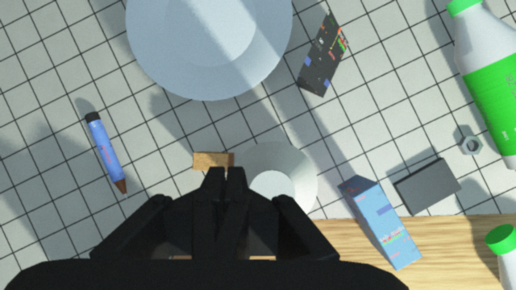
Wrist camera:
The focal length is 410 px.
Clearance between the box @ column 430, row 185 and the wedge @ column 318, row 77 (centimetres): 11.7
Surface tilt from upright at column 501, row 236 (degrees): 1
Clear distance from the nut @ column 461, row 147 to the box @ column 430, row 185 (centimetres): 2.2
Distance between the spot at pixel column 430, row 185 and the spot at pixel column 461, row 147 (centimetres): 5.2
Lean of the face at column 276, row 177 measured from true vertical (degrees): 90
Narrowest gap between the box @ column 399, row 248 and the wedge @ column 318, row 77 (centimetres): 8.9
